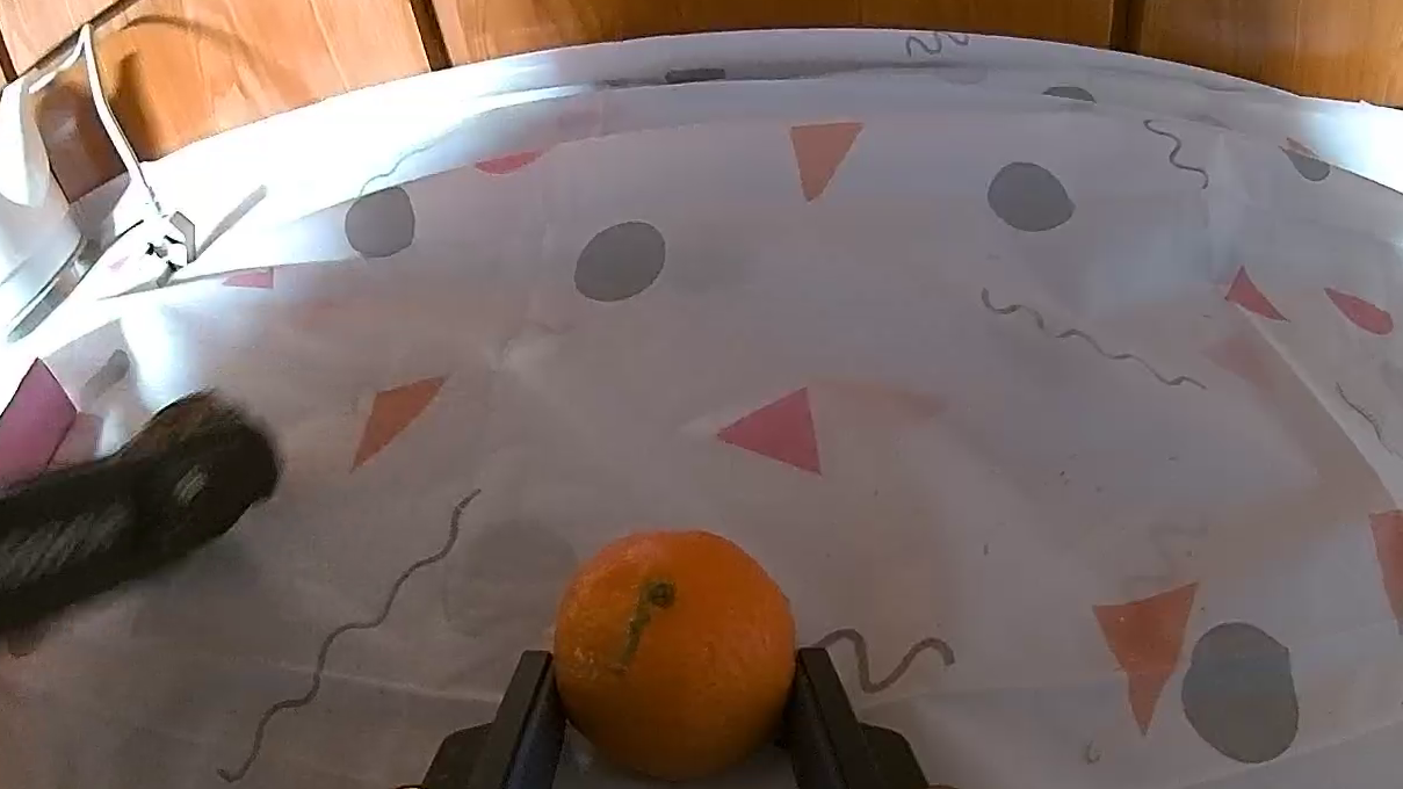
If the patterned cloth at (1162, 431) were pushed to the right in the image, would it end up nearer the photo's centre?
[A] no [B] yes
A
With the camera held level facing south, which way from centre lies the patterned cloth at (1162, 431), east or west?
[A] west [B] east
A
